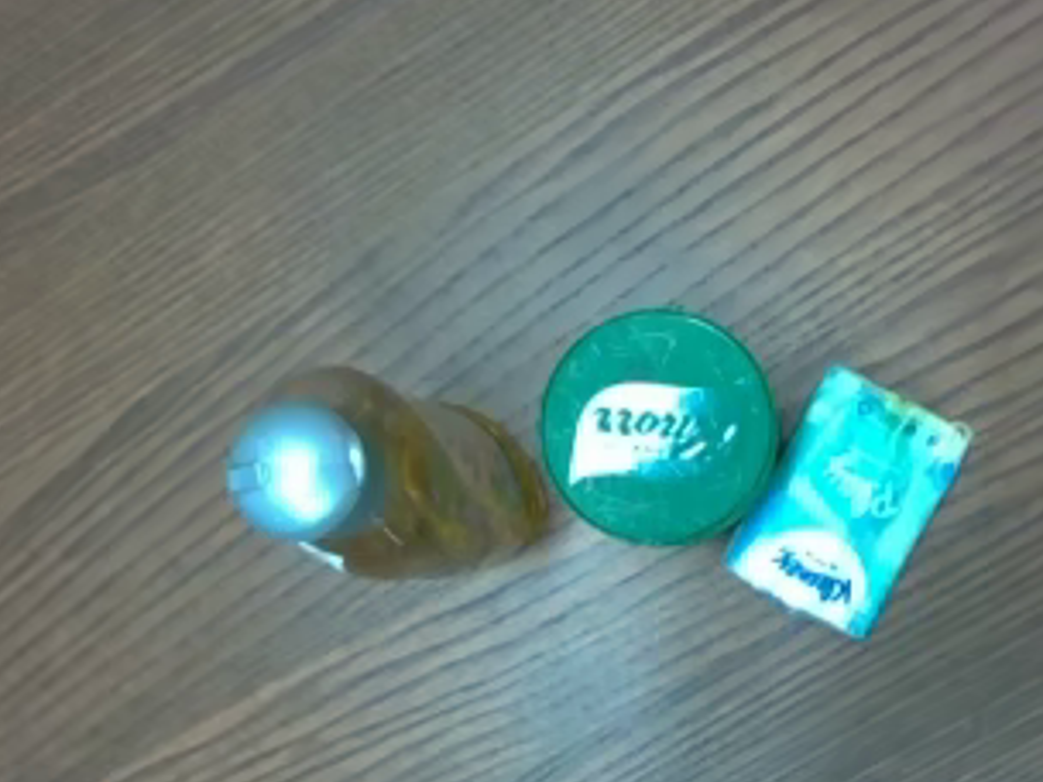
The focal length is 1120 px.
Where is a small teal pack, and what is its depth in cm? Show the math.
Location: (849, 502)
Edges: (789, 607), (902, 400)
Apparent size = √((902 - 789)² + (607 - 400)²) = 236 px
Actual size ≈ 7.4 cm
Depth = focal length · actual size / apparent size = 1120 · 7.4 / 236 = 35.1 cm
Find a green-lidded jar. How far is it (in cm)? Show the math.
Location: (657, 430)
Edges: (540, 427), (777, 427)
Apparent size = 777 - 540 = 237 px
Actual size ≈ 6.4 cm
Depth = focal length · actual size / apparent size = 1120 · 6.4 / 237 = 30.2 cm
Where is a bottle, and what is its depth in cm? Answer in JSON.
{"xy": [365, 478], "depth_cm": 23.7}
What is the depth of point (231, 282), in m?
0.416
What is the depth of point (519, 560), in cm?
39.4
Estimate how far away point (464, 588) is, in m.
0.398
